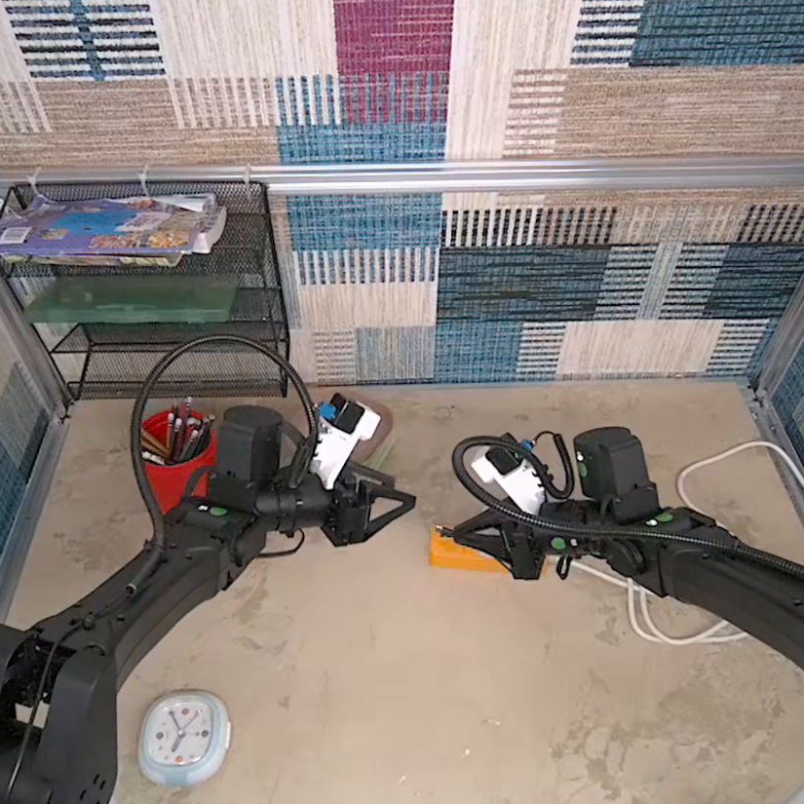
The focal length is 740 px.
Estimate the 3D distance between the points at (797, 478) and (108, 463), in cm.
105.6
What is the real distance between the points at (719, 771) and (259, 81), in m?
0.964
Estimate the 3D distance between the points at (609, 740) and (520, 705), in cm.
10.8
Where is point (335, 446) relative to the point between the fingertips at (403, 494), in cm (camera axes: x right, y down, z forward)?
-7.1, -5.2, -7.7
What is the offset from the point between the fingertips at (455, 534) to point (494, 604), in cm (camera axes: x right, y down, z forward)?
6.4, 10.6, 12.9
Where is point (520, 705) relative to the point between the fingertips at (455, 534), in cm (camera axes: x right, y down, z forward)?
8.3, 21.1, 4.5
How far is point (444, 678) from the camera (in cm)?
92.6
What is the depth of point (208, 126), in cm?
91.7
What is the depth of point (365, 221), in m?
1.040
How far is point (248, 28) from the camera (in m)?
0.827
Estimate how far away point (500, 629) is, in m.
0.960
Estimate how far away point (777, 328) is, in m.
1.192
